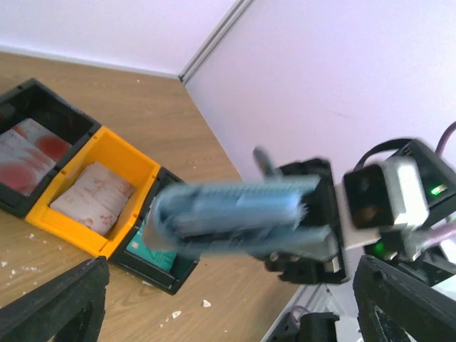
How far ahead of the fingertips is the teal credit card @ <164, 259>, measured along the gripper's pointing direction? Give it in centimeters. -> 29.7cm.
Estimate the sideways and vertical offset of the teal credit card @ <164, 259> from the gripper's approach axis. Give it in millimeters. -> Left: 109mm / down: 267mm.
